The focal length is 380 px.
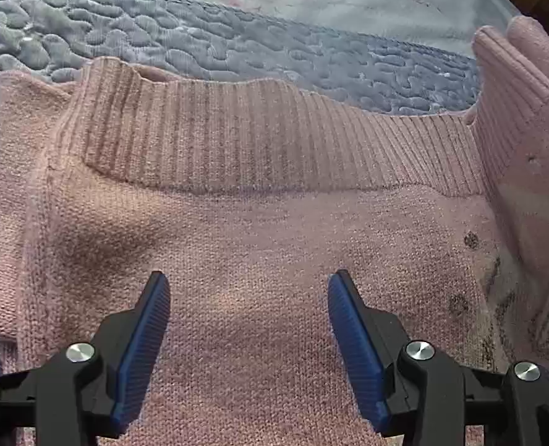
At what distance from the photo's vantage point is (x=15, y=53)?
0.661 feet

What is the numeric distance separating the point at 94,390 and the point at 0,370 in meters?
0.095

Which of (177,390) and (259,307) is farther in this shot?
(259,307)

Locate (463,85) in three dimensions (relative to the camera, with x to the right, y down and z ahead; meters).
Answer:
(0.237, -0.162, 0.405)

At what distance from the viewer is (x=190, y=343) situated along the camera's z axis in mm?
159

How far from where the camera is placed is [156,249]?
0.171 m

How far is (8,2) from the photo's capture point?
8.17 inches

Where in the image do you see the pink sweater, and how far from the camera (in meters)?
(224, 255), 0.190 meters

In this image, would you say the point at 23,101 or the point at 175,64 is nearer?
the point at 23,101

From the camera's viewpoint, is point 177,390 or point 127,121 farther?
point 127,121

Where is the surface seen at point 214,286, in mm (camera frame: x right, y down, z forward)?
(-28, 31, 178)

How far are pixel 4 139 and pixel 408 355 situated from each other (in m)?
0.195

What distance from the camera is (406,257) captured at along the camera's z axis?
0.202m

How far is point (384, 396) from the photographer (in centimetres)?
7.5

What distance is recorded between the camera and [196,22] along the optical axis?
0.972ft

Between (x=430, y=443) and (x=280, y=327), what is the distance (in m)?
0.128

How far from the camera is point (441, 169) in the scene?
0.853ft

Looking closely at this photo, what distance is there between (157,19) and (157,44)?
34mm
